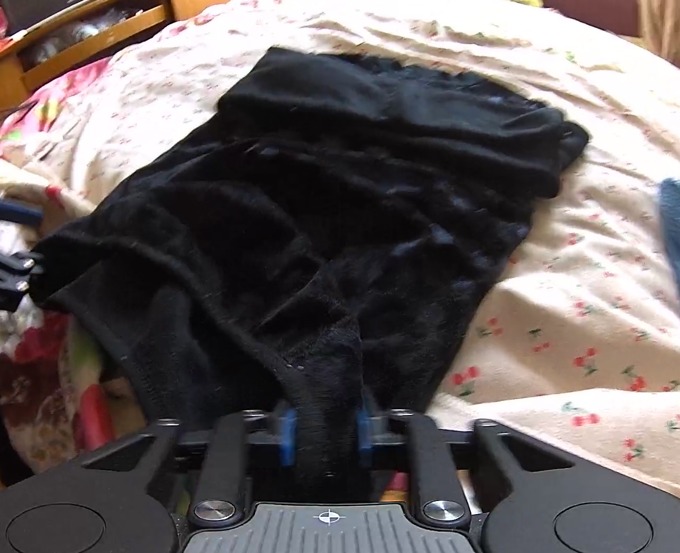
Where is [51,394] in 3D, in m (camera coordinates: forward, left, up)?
(0.218, 0.209, -0.082)

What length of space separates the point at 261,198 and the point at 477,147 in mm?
188

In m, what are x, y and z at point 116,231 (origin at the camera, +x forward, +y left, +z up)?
(0.203, 0.131, 0.028)

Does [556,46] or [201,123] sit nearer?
[201,123]

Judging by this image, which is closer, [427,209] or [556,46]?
[427,209]

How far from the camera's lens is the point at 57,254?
0.206 metres

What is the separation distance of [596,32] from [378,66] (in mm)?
875

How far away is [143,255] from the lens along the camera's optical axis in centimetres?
18.2

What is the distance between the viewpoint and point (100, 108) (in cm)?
45.7

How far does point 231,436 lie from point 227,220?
15.9cm

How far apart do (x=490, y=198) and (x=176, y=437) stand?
9.69 inches

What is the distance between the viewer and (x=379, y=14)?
61.1 cm

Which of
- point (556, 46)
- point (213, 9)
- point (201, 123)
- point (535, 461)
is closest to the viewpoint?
point (535, 461)

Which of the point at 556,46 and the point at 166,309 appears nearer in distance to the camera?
the point at 166,309

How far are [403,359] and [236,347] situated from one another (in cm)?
7.4

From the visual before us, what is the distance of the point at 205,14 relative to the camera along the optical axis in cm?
85.9

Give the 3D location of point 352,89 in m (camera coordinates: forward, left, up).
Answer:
(0.363, -0.013, 0.187)

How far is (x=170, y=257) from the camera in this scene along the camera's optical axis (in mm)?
189

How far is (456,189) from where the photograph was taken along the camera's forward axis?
257 mm

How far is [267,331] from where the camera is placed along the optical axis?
6.43 inches

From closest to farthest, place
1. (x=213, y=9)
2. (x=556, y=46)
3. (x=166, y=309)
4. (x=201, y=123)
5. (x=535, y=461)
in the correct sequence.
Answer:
(x=535, y=461), (x=166, y=309), (x=201, y=123), (x=556, y=46), (x=213, y=9)

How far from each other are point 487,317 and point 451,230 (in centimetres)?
5.7

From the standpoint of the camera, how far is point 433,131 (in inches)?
12.51
